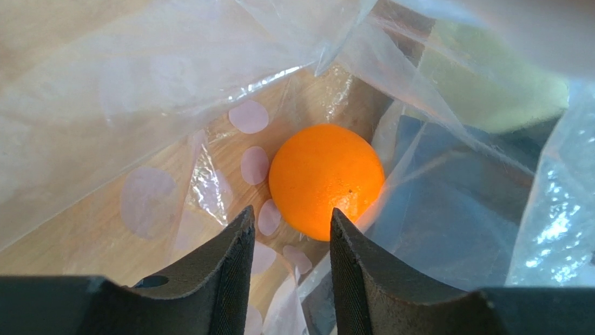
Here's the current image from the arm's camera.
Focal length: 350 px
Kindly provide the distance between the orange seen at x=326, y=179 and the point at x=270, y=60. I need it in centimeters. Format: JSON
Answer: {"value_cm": 9.1}
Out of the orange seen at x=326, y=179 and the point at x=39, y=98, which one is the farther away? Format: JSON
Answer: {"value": "orange seen at x=326, y=179"}
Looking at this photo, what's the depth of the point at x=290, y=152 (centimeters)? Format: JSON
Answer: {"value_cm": 22.3}
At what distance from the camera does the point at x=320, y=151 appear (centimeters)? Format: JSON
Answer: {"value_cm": 21.9}
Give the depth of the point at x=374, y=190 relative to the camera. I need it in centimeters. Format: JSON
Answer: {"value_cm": 22.5}
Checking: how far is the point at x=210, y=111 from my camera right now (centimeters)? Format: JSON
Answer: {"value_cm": 20.2}
